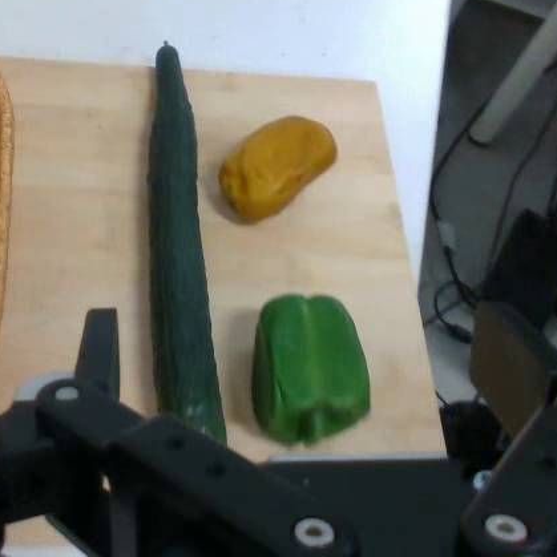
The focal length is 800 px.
What's the range from the camera to the glossy green pepper?
Approximately 471 millimeters.
Before I do anything, I need to know how wide the glossy green pepper is.
Approximately 68 millimeters.
